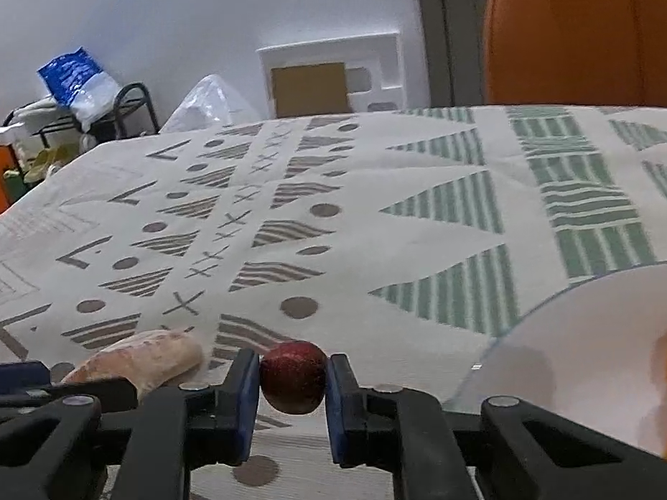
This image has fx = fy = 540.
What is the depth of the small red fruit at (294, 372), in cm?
13.3
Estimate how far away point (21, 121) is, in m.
1.864
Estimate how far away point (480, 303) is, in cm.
24.7
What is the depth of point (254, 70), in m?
1.759
